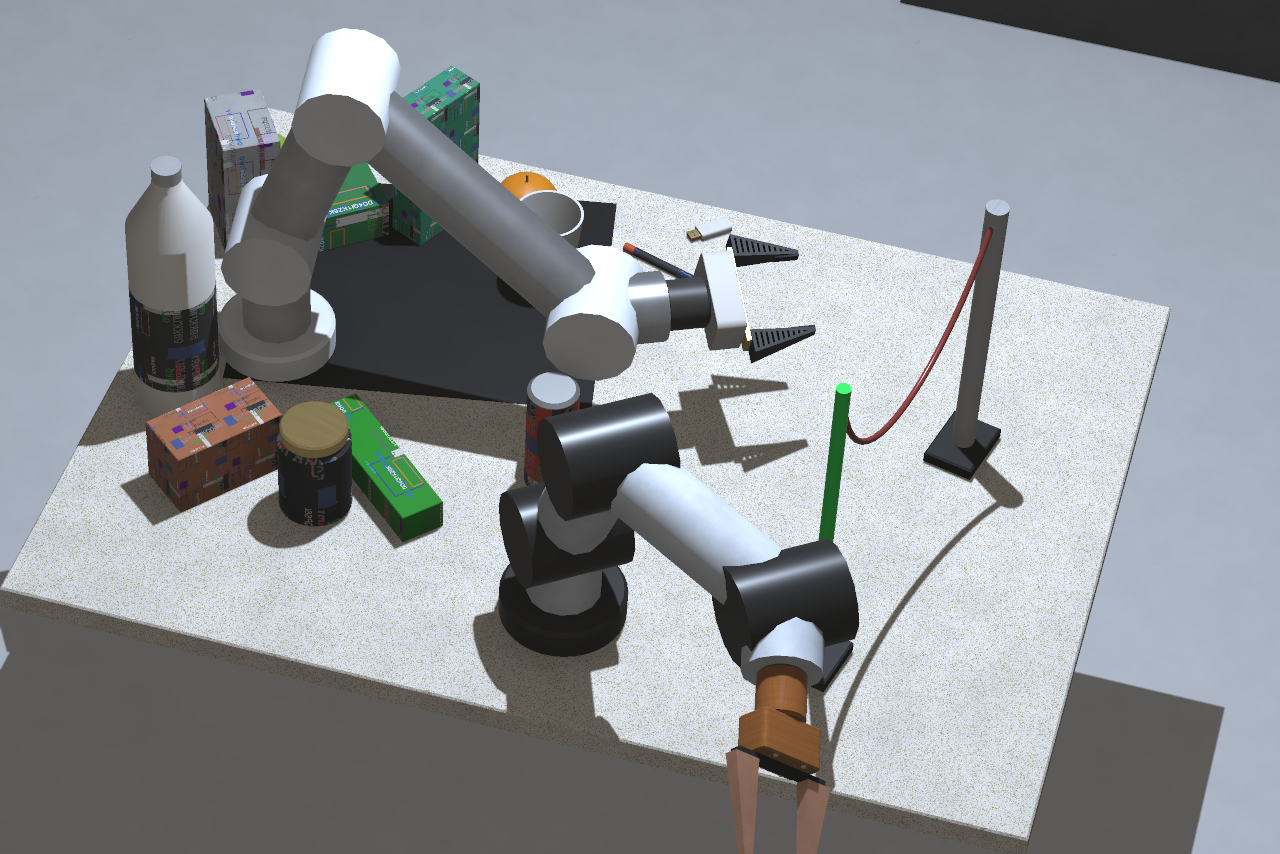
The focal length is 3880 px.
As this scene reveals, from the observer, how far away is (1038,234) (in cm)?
521.9

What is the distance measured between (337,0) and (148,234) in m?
1.708

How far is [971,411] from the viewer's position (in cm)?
397.7

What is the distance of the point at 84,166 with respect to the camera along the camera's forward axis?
522.7cm

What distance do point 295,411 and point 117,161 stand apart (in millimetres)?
1459

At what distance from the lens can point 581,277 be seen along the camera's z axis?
387.8cm

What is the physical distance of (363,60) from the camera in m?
3.820

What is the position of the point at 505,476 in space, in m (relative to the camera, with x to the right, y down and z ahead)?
(-0.138, 0.051, 3.976)

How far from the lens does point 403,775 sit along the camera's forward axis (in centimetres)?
450.7

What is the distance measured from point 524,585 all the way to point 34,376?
1.374 meters

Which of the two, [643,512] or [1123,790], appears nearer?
[643,512]

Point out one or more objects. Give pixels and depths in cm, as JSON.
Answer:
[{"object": "box", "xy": [213, 444], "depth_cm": 388.2}, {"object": "bottle", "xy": [172, 293], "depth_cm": 388.4}]

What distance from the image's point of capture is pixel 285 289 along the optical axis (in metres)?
3.970

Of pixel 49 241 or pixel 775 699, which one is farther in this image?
pixel 49 241

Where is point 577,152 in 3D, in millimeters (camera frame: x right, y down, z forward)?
(-85, -375, 5294)

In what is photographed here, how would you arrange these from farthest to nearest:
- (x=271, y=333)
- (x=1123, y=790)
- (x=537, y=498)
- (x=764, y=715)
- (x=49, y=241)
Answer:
1. (x=49, y=241)
2. (x=1123, y=790)
3. (x=271, y=333)
4. (x=537, y=498)
5. (x=764, y=715)

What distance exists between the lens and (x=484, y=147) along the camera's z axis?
5.292 m

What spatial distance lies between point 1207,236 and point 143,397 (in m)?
1.784
